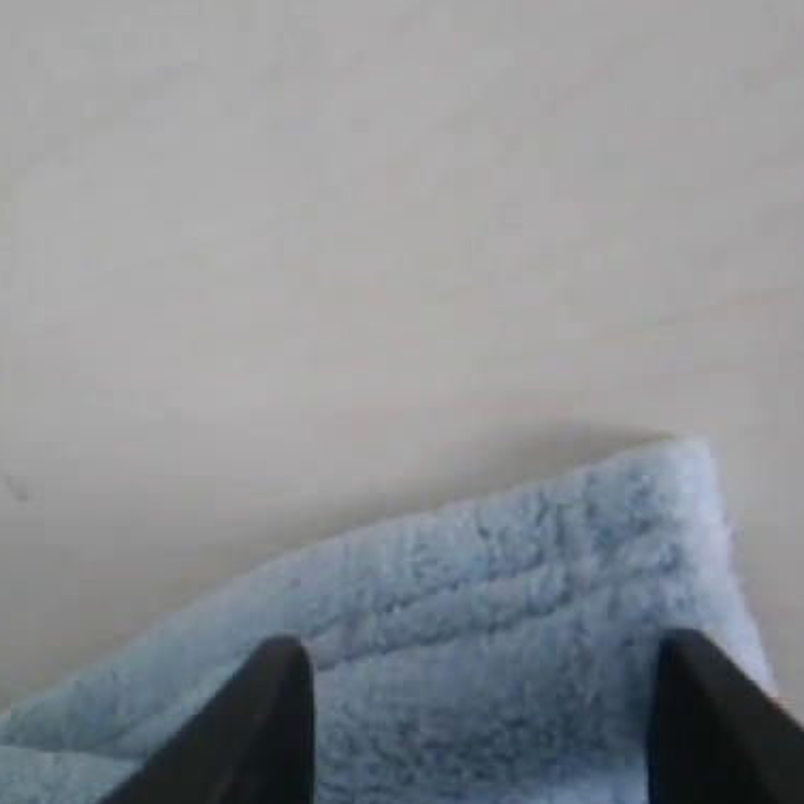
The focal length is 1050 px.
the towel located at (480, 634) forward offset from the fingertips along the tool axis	2 cm
